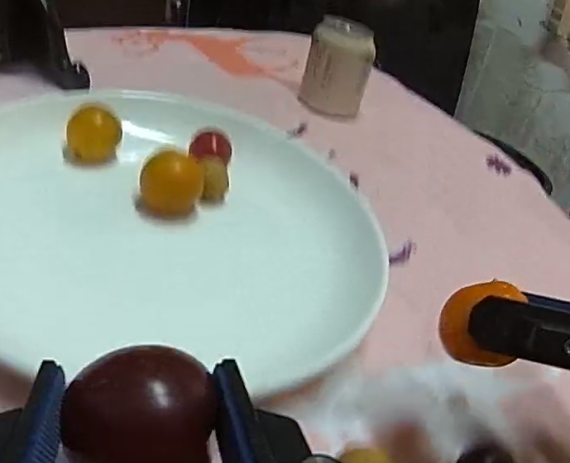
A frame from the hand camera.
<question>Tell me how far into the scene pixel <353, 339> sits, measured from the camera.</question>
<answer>About 20.8 cm.</answer>
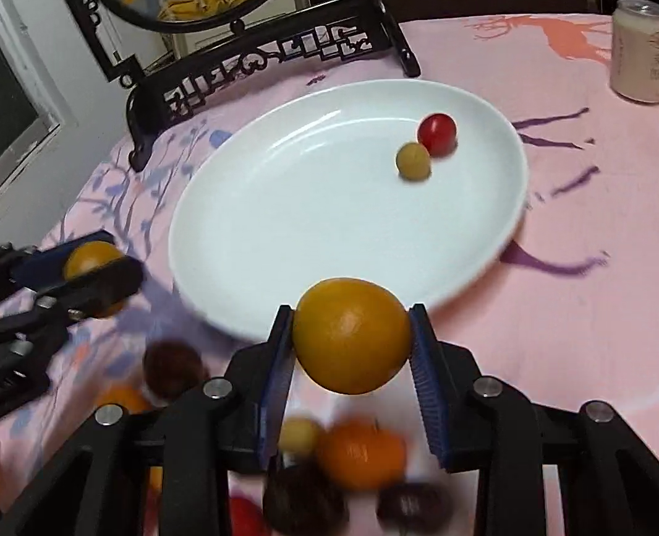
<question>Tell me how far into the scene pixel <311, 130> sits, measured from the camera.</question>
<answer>About 33.3 cm.</answer>
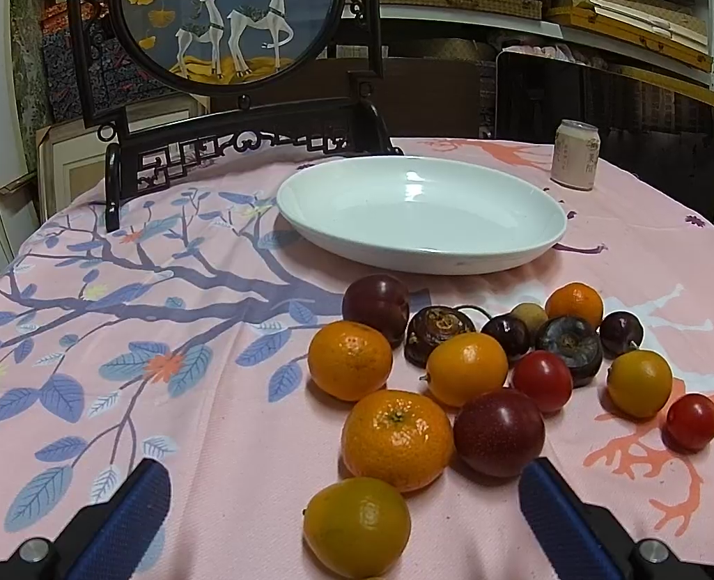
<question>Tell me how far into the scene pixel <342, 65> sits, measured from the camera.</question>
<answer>About 115.8 cm.</answer>
